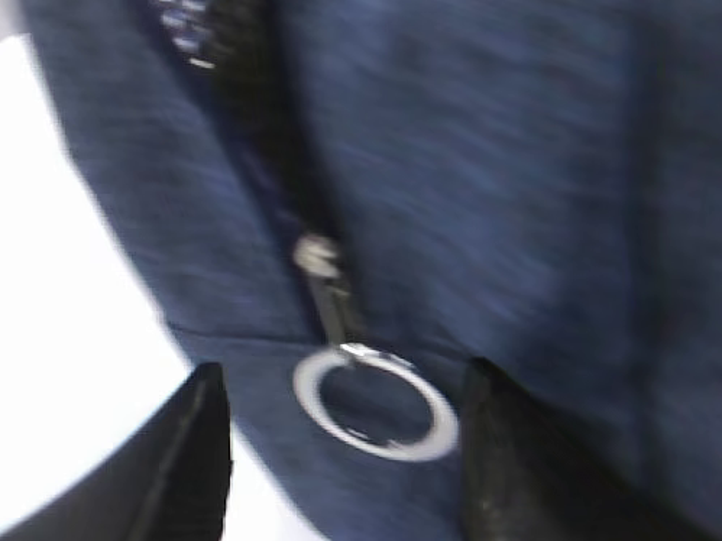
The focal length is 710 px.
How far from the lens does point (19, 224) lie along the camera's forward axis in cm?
40.4

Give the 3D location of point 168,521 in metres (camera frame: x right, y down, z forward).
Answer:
(-0.022, 0.029, 0.083)

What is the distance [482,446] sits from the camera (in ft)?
0.337

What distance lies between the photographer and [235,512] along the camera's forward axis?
22.4 cm

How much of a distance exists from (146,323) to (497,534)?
23.5 cm

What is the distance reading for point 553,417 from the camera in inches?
4.04

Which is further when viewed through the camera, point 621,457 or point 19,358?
point 19,358

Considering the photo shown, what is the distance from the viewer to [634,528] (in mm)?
73

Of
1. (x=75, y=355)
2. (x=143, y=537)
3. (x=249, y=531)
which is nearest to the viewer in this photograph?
(x=143, y=537)

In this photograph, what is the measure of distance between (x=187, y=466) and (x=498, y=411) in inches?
1.66

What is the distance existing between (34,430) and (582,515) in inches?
9.96

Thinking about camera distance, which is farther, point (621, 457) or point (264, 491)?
point (264, 491)

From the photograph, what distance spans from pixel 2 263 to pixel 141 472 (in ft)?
1.111

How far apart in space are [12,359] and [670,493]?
0.290 m

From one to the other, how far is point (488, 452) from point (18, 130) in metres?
0.512

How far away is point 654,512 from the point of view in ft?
0.252

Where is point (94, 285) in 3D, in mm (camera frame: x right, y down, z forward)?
(-127, 7, 338)

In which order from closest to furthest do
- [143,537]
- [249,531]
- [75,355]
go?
[143,537], [249,531], [75,355]

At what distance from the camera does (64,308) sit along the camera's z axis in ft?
1.085

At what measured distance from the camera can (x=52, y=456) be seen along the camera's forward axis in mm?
263

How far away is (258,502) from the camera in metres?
0.224

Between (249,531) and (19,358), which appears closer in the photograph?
(249,531)

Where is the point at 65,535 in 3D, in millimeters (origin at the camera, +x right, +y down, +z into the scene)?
(-29, 26, 70)
